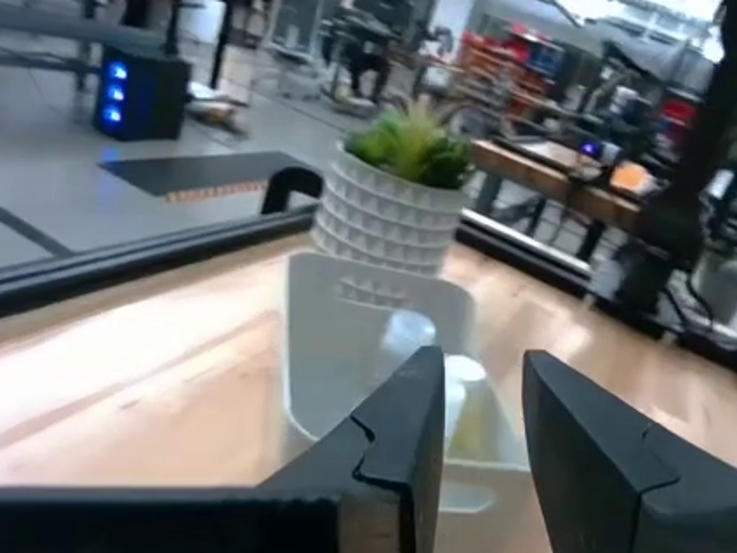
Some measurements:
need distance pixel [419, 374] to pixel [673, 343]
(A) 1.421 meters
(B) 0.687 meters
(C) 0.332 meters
B
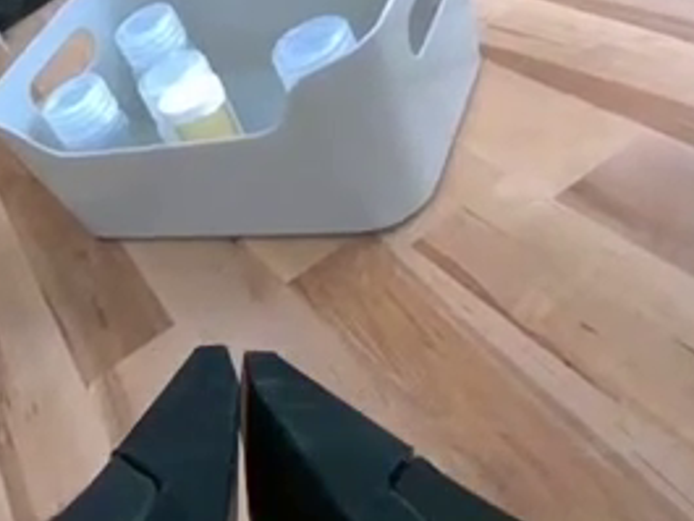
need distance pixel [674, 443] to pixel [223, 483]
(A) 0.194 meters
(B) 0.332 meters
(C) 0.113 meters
A
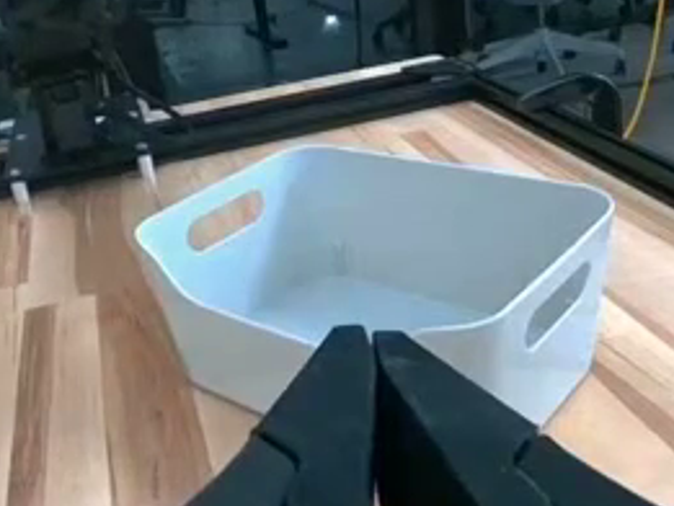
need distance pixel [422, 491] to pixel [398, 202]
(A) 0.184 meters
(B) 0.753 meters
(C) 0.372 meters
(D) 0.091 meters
C
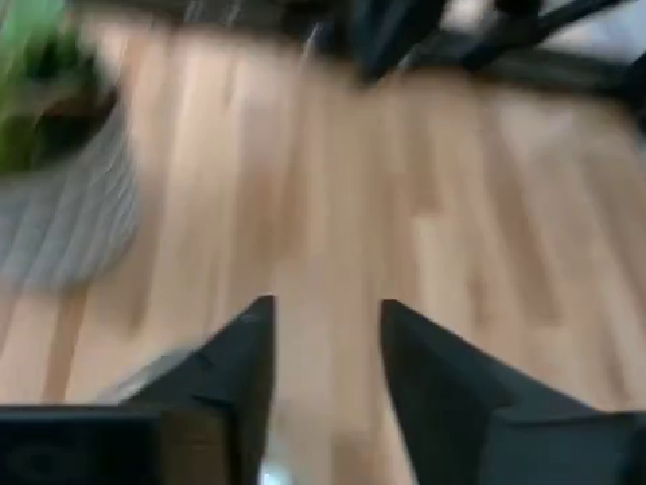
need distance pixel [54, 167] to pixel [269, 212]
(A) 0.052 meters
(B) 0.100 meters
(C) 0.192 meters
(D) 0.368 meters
C
